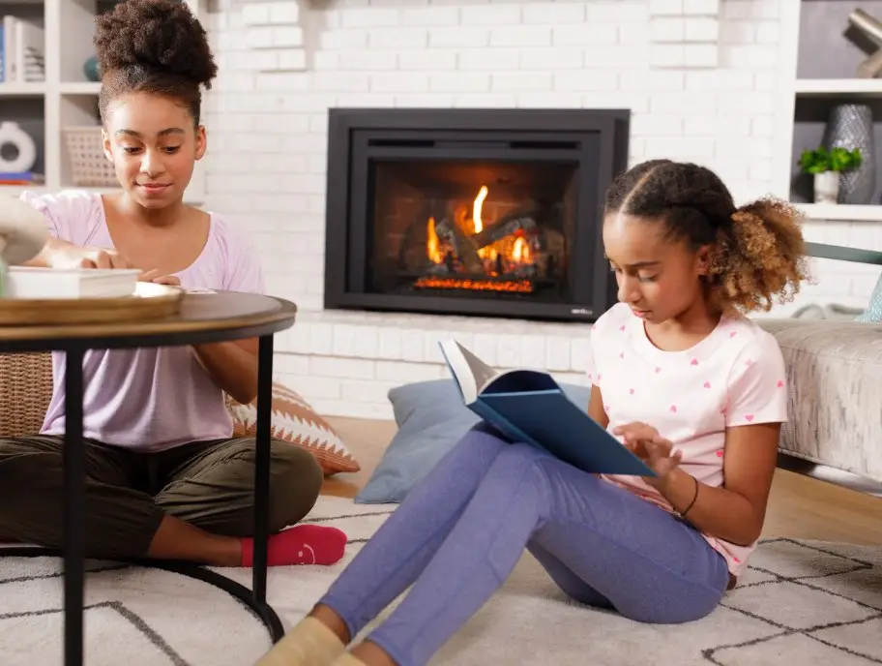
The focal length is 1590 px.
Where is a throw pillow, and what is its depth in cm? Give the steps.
Location: (426, 436)
Edge pixels: (355, 498), (589, 387)
Apparent span = √((589 − 355)² + (498 − 387)²) = 259 px
Physical span ≈ 56.9 cm
Depth = focal length × physical span ÷ apparent span = 1590 × 56.9 ÷ 259 = 349.3 cm
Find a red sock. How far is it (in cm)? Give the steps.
Location: (299, 546)
Edge pixels: (242, 553), (345, 541)
Apparent span = √((345 − 242)² + (553 − 541)²) = 104 px
Physical span ≈ 18.4 cm
Depth = focal length × physical span ÷ apparent span = 1590 × 18.4 ÷ 104 = 281.3 cm
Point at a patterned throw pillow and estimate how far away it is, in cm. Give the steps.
Location: (296, 429)
Edge pixels: (227, 396), (361, 468)
Apparent span = √((361 − 227)² + (468 − 396)²) = 152 px
Physical span ≈ 33.5 cm
Depth = focal length × physical span ÷ apparent span = 1590 × 33.5 ÷ 152 = 350.4 cm
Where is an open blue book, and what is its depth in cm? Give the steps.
Location: (539, 413)
Edge pixels: (442, 353), (653, 475)
Apparent span = √((653 − 442)² + (475 − 353)²) = 244 px
Physical span ≈ 34.9 cm
Depth = focal length × physical span ÷ apparent span = 1590 × 34.9 ÷ 244 = 227.4 cm
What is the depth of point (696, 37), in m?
4.155
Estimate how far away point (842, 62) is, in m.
4.282
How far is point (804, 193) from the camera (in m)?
4.340
